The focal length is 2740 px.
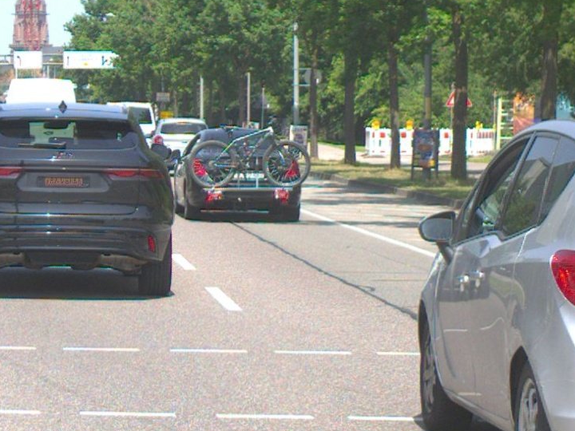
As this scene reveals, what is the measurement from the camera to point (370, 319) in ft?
68.7

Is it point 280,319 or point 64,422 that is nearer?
point 64,422

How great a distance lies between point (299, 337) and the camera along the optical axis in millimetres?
19176

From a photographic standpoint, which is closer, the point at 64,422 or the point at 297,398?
the point at 64,422

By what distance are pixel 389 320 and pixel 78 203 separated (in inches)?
110

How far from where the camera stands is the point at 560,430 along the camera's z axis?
425 inches

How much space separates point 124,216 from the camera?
73.0ft

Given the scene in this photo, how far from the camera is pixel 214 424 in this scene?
13.7 metres

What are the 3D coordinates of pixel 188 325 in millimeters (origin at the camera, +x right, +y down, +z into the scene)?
(-719, 796, 20022)

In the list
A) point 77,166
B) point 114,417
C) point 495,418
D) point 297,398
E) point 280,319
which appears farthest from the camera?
point 77,166

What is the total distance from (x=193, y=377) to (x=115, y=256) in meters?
6.67

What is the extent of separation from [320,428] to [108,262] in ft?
29.3

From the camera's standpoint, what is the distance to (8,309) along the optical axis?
2106 cm

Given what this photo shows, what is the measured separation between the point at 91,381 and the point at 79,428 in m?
2.26

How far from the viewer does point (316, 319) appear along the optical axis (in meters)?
20.8

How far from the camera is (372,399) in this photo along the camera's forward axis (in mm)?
15126

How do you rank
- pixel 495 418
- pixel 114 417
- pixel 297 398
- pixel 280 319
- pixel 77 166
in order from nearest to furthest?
1. pixel 495 418
2. pixel 114 417
3. pixel 297 398
4. pixel 280 319
5. pixel 77 166

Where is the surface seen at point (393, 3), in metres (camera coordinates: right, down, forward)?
(2.71, -5.37, 70.05)

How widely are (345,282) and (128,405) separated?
11.2m

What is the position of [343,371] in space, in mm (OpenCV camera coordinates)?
(340, 939, 16716)

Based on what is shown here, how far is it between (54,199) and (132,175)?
66cm

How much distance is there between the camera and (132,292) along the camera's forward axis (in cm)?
2335

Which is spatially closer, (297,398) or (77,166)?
(297,398)
